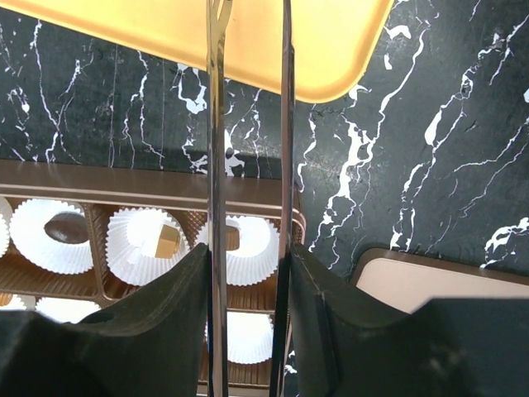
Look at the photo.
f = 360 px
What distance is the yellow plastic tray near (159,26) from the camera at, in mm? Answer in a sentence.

The depth is 246 millimetres.

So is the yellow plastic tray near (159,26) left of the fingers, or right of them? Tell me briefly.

Going by the photo, left.

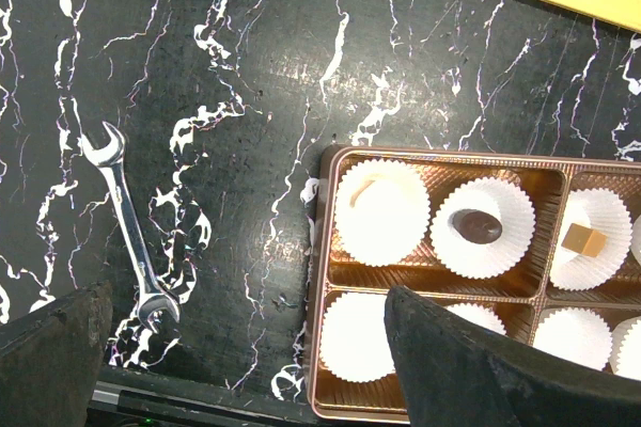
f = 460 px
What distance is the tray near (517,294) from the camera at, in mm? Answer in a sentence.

The depth is 334 millimetres.

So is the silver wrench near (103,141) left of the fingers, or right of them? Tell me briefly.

Going by the photo, left.

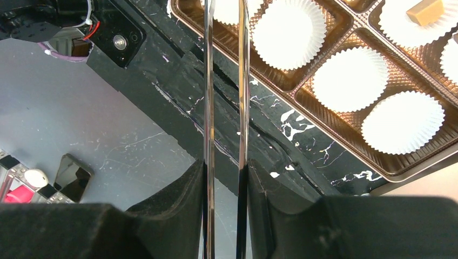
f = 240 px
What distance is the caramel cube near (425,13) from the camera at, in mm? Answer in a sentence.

The depth is 212 millimetres.

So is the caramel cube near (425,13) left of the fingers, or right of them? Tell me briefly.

Going by the photo, right.

